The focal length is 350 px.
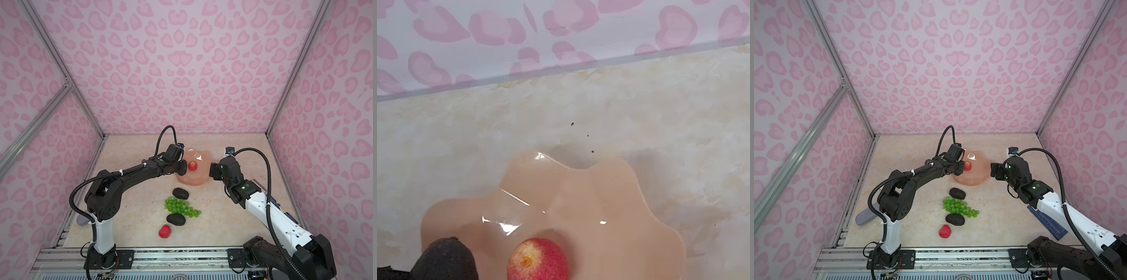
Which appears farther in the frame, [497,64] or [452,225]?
[497,64]

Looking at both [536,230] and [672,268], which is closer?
[672,268]

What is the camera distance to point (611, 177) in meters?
0.313

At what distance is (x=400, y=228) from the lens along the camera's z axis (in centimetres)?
45.3

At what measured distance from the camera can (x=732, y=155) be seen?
0.344 metres

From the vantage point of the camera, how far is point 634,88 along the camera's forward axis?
0.459 m

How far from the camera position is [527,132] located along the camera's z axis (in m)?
0.478

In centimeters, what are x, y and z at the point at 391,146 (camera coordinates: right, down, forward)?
(-22.3, 1.4, 55.5)

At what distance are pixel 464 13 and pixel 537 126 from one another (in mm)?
177

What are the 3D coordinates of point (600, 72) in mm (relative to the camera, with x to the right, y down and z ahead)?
(55, -83, 500)

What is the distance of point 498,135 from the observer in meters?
0.494

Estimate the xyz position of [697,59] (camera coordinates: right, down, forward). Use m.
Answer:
(0.174, -0.098, 0.451)

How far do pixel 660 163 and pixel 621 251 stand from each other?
0.112 m

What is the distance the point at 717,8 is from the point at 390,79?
0.506 m

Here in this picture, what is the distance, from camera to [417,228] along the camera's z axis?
44.4 centimetres

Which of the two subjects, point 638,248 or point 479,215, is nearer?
point 638,248

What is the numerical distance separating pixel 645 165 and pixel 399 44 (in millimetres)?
409

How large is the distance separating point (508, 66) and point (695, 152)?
1.089 ft

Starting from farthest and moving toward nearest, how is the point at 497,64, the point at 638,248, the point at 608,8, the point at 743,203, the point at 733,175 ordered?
the point at 497,64, the point at 608,8, the point at 733,175, the point at 743,203, the point at 638,248

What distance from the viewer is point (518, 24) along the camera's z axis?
53.7cm

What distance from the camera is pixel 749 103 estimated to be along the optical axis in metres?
0.378

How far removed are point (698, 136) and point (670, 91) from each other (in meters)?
0.078

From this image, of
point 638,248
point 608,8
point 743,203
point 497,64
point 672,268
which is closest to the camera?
point 672,268
